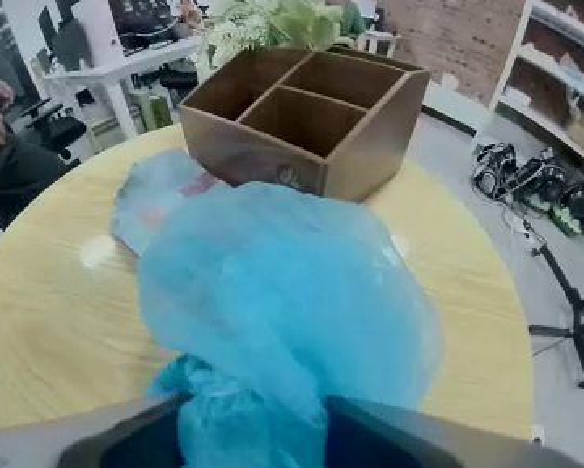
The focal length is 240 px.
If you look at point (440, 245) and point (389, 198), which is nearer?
point (440, 245)

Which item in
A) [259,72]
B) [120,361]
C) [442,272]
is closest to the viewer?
[120,361]

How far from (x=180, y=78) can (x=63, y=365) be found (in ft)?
6.582

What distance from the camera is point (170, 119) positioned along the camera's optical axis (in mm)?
1950

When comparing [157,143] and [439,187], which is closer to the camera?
[439,187]

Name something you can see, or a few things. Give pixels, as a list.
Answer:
- bag (266,342)

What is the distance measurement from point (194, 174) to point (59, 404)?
0.249m

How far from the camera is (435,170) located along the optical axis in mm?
1782

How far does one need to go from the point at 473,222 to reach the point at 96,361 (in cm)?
36.3

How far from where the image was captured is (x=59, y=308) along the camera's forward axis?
0.145 meters

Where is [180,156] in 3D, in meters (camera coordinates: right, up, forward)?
(-0.125, 0.093, 0.261)

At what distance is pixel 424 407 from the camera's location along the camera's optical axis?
0.120 metres

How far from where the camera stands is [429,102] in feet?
8.514

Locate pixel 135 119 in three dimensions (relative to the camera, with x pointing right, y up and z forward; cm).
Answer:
(-125.2, 100.5, 172.9)

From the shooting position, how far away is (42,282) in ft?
0.526

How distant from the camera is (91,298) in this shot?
15.5 cm

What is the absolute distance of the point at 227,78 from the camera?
25.9 cm

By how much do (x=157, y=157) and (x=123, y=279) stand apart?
14.6 centimetres
